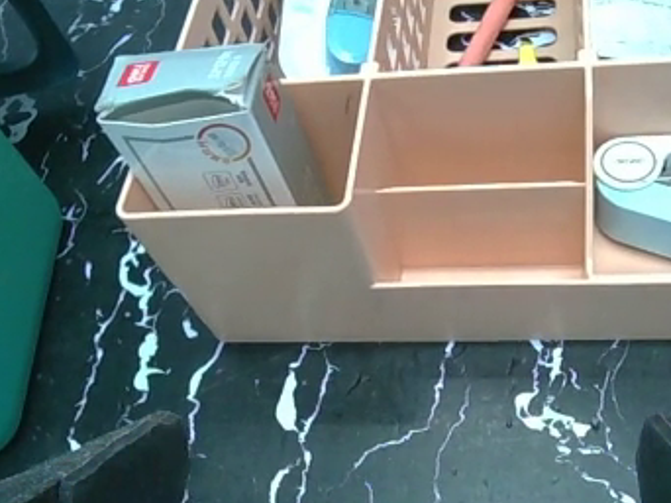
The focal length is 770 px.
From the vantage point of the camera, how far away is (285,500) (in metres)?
0.297

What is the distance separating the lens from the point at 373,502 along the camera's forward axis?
287 millimetres

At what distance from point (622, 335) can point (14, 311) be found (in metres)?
0.259

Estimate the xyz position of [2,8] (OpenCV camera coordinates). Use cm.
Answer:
(-20.9, -15.3, 54.8)

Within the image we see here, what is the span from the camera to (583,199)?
27.7 cm

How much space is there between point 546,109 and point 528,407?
0.114 meters

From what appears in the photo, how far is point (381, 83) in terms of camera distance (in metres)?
0.292

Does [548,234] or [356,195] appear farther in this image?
[548,234]

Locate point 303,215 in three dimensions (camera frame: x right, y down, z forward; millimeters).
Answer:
(-10, -12, 264)

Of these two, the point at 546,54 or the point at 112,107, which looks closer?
the point at 112,107

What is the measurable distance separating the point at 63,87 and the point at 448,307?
0.295 meters

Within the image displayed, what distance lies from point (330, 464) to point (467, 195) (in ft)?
0.384

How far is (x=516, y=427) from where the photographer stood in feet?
0.948

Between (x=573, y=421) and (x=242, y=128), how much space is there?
16.1 cm

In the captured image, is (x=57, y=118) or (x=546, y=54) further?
(x=57, y=118)

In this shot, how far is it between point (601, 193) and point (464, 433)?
10.6 centimetres

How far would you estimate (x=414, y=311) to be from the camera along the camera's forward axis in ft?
0.997

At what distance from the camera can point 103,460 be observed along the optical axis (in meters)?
0.116

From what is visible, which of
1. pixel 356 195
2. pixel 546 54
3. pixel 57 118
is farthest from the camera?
pixel 57 118

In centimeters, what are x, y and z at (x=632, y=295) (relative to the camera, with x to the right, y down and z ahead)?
(10.9, 1.6, 27.3)

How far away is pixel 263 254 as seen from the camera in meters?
0.287

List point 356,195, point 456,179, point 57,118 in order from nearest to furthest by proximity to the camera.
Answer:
point 356,195 → point 456,179 → point 57,118

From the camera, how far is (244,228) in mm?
276
